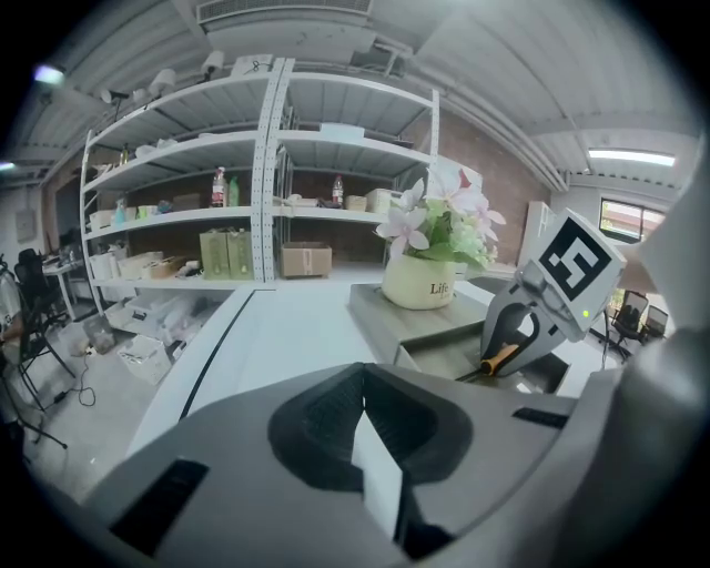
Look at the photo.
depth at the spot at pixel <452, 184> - 16.2cm
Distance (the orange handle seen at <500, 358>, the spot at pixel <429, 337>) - 10.4cm
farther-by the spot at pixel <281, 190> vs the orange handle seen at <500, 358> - 103.1cm
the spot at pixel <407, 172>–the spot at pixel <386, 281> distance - 130.0cm
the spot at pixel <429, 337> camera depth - 19.1cm
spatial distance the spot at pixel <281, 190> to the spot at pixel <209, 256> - 77.0cm
